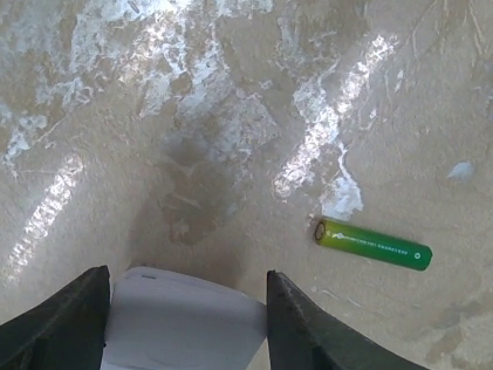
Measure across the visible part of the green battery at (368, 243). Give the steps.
True size: about 4.4 cm
Edge pixels: (316, 229), (431, 260)
Apparent size = sqrt((431 - 316)^2 + (260 - 229)^2) = 119 px
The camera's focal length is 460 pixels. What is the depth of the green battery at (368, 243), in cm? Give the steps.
Distance from the camera = focal length * true size / apparent size = 460 * 4.4 / 119 = 17.0 cm
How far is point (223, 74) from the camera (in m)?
0.160
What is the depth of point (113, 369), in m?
0.160
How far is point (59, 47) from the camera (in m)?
0.156
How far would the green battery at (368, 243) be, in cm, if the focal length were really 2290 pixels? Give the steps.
Distance from the camera = focal length * true size / apparent size = 2290 * 4.4 / 119 = 84.7 cm
